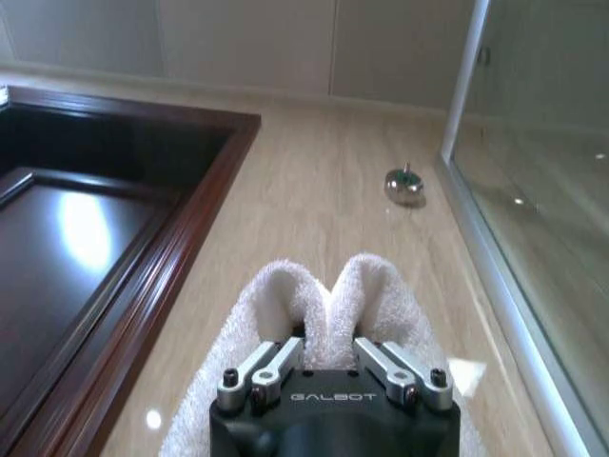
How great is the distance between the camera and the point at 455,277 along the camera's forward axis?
54.9cm

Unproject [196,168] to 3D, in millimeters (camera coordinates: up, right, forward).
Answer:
(145, -342, 940)

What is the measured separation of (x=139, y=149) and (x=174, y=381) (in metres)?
0.726

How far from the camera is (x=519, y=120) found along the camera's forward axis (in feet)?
1.930

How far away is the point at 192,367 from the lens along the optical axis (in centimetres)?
41.1

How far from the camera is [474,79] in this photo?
2.346ft

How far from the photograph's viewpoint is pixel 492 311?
19.60 inches

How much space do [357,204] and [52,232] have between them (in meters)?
0.722

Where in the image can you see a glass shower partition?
[532, 190]

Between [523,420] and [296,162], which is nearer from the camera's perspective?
[523,420]

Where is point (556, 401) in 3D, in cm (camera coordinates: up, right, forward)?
(-15.6, 30.5, 38.0)

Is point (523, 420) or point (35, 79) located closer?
point (523, 420)

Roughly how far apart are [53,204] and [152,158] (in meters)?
0.264

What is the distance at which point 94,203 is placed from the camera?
0.824 m

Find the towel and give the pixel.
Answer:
(324,296)

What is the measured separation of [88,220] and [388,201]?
743 millimetres

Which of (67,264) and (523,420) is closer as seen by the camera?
(523,420)

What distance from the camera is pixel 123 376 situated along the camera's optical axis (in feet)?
1.215

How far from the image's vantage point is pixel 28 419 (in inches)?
17.61
